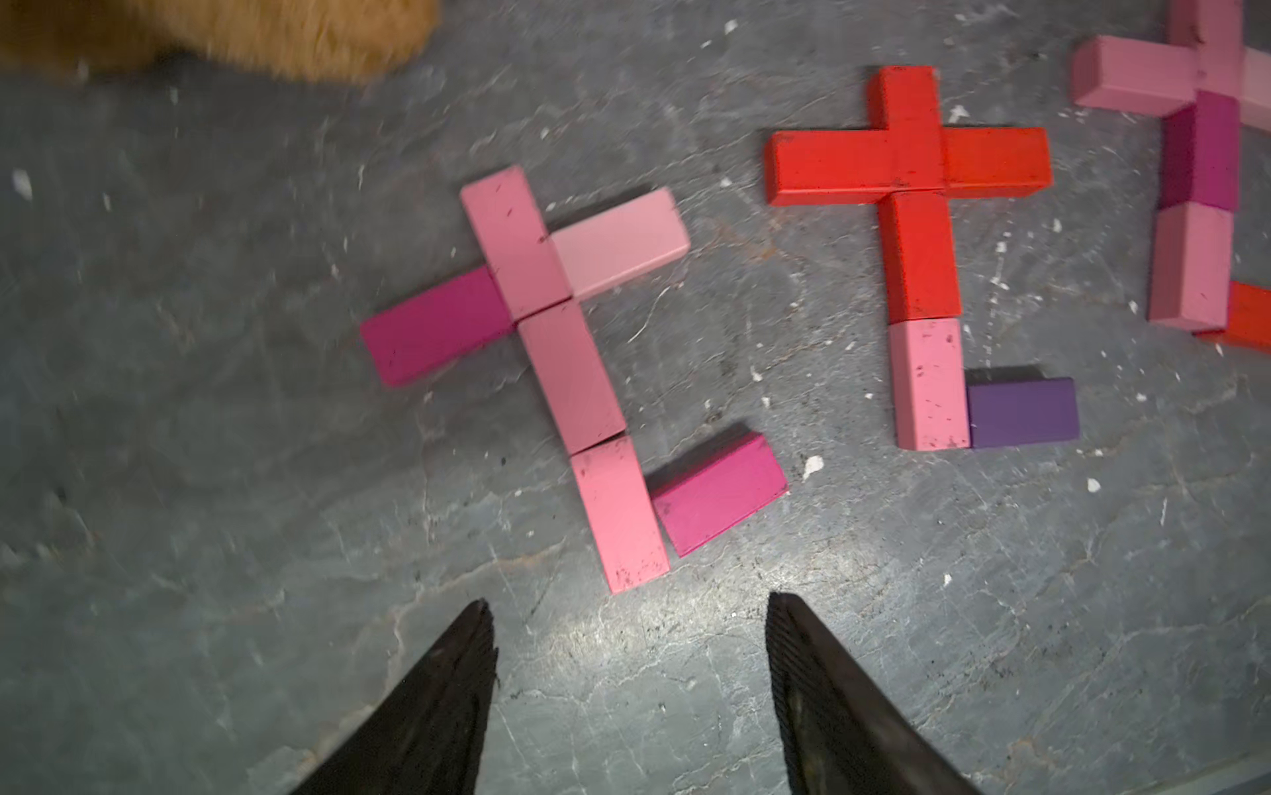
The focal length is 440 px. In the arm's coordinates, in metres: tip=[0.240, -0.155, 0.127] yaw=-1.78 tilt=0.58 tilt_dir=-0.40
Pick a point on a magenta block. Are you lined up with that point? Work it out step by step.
Magenta block: pixel (717, 495)
Going straight down, the gripper lands at: (607, 526)
Offset right in the picture ≈ 0.051 m
Offset up in the picture ≈ 0.012 m
Picture right, in the arm's axes = (cos(yaw), sin(yaw)) = (cos(-1.78), sin(-1.78)) = (-0.208, -0.978)
Picture up, in the arm's axes = (-sin(yaw), cos(yaw)) = (0.978, -0.208)
Move = offset right · picture right + offset up · picture up = 0.051 · (-0.208, -0.978) + 0.012 · (0.978, -0.208) = (0.001, -0.052) m
Target = tip + move = (0.240, -0.155) + (0.001, -0.052) = (0.241, -0.207) m
Length of the move = √(0.001² + (-0.052)²) = 0.052 m
Lined up (within 0.02 m)? 0.052 ≥ 0.02, so no
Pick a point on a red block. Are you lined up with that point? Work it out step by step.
Red block: pixel (915, 227)
Going straight down, the gripper lands at: (607, 526)
Offset right in the picture ≈ 0.154 m
Offset up in the picture ≈ 0.133 m
Picture right, in the arm's axes = (cos(yaw), sin(yaw)) = (cos(-1.78), sin(-1.78)) = (-0.208, -0.978)
Picture up, in the arm's axes = (-sin(yaw), cos(yaw)) = (0.978, -0.208)
Move = offset right · picture right + offset up · picture up = 0.154 · (-0.208, -0.978) + 0.133 · (0.978, -0.208) = (0.098, -0.178) m
Target = tip + move = (0.240, -0.155) + (0.098, -0.178) = (0.338, -0.333) m
Length of the move = √(0.098² + (-0.178)²) = 0.203 m
Lined up (within 0.02 m)? 0.203 ≥ 0.02, so no
